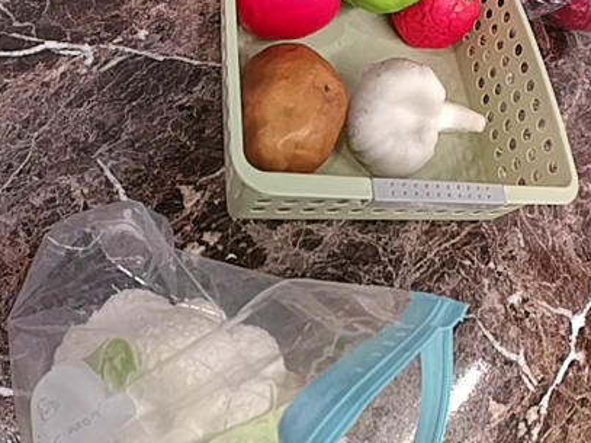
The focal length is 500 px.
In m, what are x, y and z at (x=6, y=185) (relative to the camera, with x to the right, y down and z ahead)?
(-0.174, -0.023, 0.266)

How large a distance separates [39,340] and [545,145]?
0.322 m

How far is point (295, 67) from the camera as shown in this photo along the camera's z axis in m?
0.270

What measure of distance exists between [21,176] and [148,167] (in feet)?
0.264

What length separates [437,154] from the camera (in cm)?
34.4

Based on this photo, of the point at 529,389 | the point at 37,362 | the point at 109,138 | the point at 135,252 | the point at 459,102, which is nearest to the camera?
the point at 37,362

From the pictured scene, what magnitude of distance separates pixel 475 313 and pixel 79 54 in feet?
1.051

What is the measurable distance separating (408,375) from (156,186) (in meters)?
0.193

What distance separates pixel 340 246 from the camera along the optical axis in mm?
309

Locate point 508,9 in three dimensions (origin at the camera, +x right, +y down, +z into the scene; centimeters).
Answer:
(15.5, -15.4, 31.7)

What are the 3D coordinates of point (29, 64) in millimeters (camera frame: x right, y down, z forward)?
(-178, -107, 292)

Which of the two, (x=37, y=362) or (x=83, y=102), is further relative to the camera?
(x=83, y=102)

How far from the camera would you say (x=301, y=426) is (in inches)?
3.56

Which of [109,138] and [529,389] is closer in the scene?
[109,138]

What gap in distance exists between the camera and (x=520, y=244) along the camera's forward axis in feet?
1.136

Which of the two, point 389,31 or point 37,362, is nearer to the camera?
point 37,362

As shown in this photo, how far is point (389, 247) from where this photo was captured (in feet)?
1.041

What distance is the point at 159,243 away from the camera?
27.8 centimetres

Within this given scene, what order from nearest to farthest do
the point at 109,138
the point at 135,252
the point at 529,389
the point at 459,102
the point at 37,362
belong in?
the point at 37,362 → the point at 135,252 → the point at 109,138 → the point at 529,389 → the point at 459,102

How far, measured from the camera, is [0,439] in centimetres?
22.3

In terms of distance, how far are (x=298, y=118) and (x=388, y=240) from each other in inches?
4.13

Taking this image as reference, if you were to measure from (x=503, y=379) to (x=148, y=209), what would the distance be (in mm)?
257

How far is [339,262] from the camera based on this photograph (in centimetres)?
30.5
